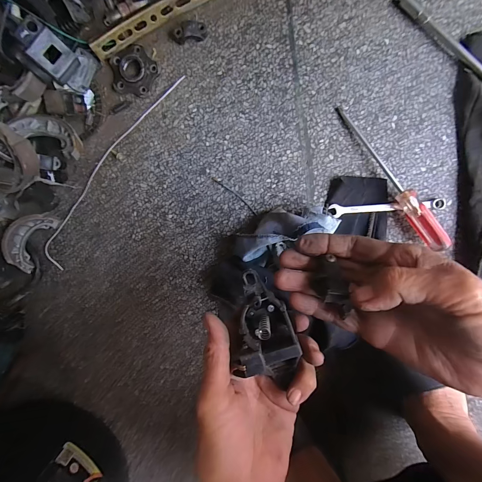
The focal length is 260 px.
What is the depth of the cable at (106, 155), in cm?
38.5
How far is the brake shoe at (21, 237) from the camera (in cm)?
39.2
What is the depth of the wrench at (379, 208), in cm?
36.2
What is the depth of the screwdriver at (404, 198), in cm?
34.4
